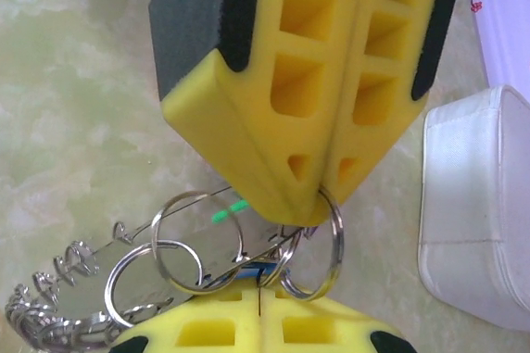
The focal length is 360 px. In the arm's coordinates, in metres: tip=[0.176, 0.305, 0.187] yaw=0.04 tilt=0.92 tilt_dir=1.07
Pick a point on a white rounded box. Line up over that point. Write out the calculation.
White rounded box: pixel (485, 208)
Spot straight below the gripper: (110, 283)
Offset right in the picture ≈ 0.340 m
Offset up in the picture ≈ 0.059 m
Picture right, in the arm's axes = (cos(yaw), sin(yaw)) = (cos(0.04), sin(0.04)) = (0.999, 0.040)
Picture up, in the arm's axes = (-sin(yaw), cos(yaw)) = (-0.040, 0.999)
Move = offset right · picture right + offset up · picture up = 0.340 · (0.999, 0.040) + 0.059 · (-0.040, 0.999) = (0.337, 0.073) m
Goal = tip + move = (0.176, 0.305) + (0.337, 0.073) = (0.513, 0.378) m
Distance to move = √(0.337² + 0.073²) = 0.345 m
Lined up to begin with (within 0.02 m)? 0.345 ≥ 0.02, so no
